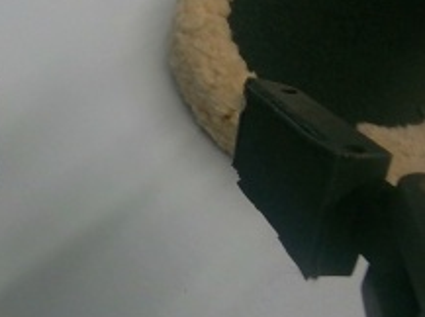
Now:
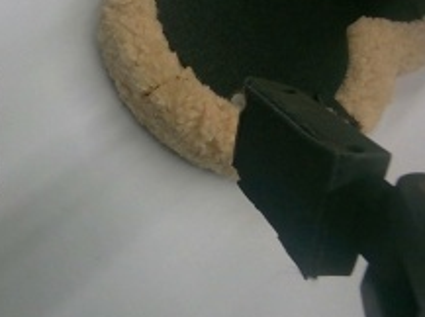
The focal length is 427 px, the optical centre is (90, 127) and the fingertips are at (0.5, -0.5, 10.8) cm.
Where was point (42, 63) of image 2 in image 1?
[116, 93]
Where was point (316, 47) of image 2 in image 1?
[412, 56]
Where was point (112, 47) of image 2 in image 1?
[187, 72]
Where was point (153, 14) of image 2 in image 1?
[228, 36]
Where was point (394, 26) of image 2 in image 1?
out of view
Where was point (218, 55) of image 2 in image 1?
[300, 72]
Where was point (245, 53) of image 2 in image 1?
[331, 68]
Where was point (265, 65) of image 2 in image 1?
[354, 79]
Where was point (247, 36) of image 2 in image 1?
[331, 50]
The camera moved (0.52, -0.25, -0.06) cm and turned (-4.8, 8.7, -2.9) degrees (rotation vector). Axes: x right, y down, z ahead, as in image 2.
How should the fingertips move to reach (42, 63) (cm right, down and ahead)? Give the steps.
In image 1: (116, 93)
Lens distortion: small
Corrected for the turn = (116, 93) rotated by (4.8, -8.7, 2.9) degrees = (54, 56)
Disparity in x = 54 - 42 = 12 px
Pixels from centre = 54 - 90 = -36 px
Depth = (focal length · move right - pixels from centre · move ahead) / disparity = (427 · 0.52 - (-36) · (-0.06)) / 12 = (222.04 - 2.16) / 12 = 219.88 / 12 = 18.3 cm
Right of the camera = (x - centre x) · depth / focal length = (42 - 90) · 18.3 / 427 = -2.1 cm
Down from the camera = (y - centre y) · depth / focal length = (63 - 127) · 18.3 / 427 = -2.7 cm
Offset = (right, down, depth) - fingertips = (-2.1, -2.7, 18.3) - (0.5, -0.5, 10.8) = (-2.6, -2.2, 7.5) cm
Would the fingertips close on that exact spot? no
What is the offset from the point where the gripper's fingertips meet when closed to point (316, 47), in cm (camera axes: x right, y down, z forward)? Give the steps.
In image 1: (412, 56)
Lens distortion: small, but the shift is too small to rely on once the turn is undone
Estimated depth ≈ 18.4 cm
Right of the camera = (x - centre x) · depth / focal length = (316 - 90) · 18.4 / 427 = 9.7 cm
Down from the camera = (y - centre y) · depth / focal length = (47 - 127) · 18.4 / 427 = -3.4 cm
Offset = (right, down, depth) - fingertips = (9.7, -3.4, 18.4) - (0.5, -0.5, 10.8) = (9.2, -2.9, 7.6) cm
Would the fingertips close on that exact spot? no
